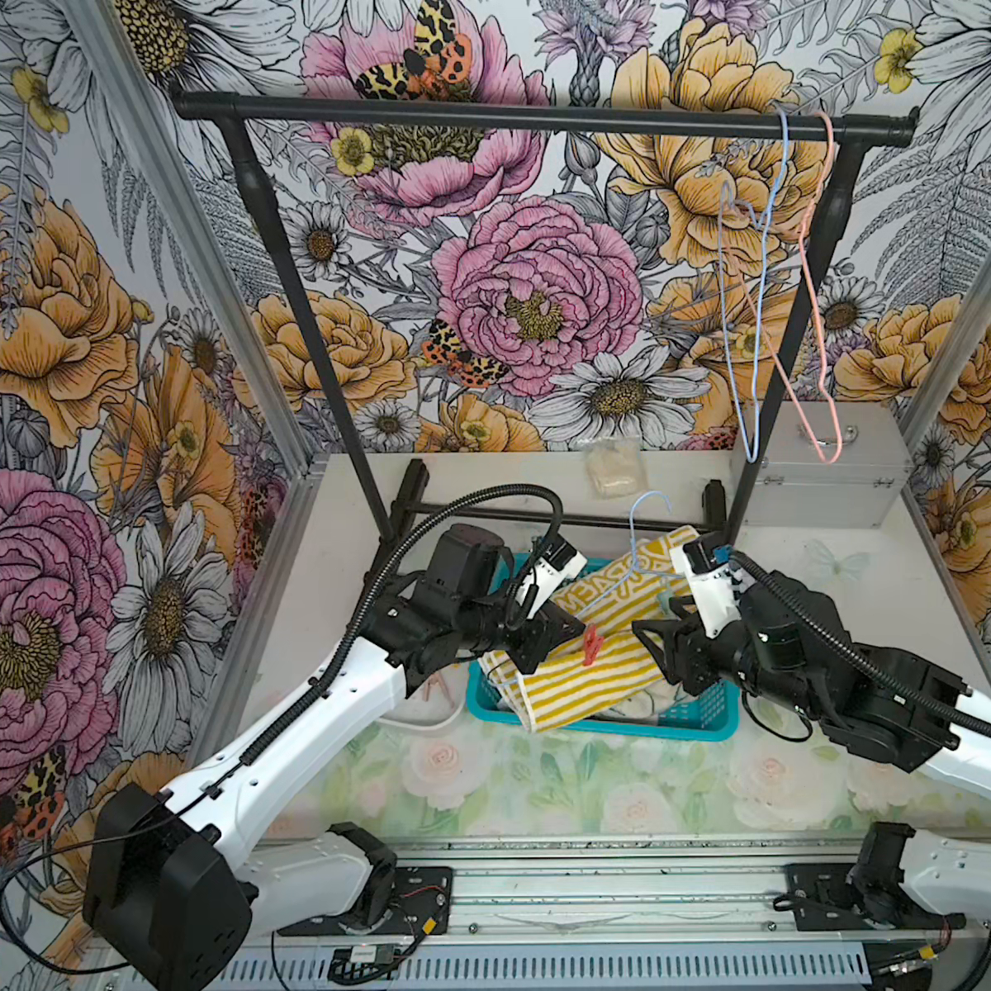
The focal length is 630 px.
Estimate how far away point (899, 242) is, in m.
0.95
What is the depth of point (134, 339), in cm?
80.6
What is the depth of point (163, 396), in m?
0.86
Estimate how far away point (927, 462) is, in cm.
119.2
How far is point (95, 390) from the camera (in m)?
0.74
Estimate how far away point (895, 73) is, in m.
0.79
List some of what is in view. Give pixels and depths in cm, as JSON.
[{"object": "clear plastic bag", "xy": [616, 467], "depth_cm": 119.6}]
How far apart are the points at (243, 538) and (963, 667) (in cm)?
119.1
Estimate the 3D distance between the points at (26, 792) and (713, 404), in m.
1.10
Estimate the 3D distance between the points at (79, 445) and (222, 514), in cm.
30.4
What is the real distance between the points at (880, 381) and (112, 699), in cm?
128.0
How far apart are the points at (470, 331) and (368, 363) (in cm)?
19.8
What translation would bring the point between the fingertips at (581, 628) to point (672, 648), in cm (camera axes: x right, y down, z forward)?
8.4, -1.1, -16.5
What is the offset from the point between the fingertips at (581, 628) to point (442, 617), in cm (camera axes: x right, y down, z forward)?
-13.5, -4.0, -15.8
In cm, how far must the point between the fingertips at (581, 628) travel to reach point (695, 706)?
25.9
